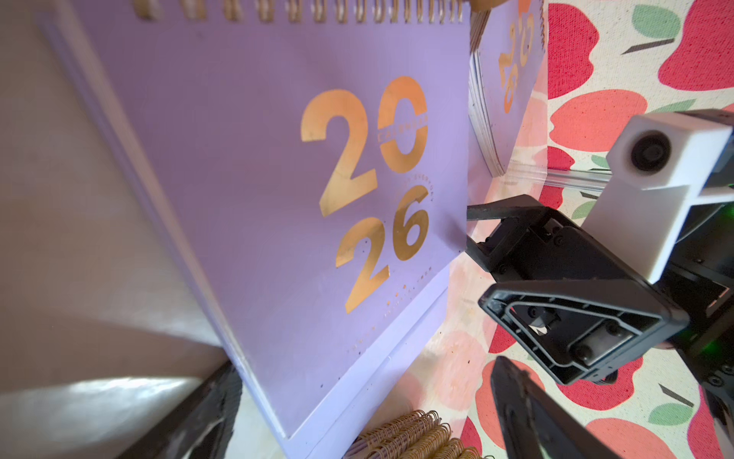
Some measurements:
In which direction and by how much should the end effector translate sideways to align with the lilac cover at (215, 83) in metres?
0.03 m to the left

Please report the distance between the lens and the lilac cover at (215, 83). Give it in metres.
0.05 m

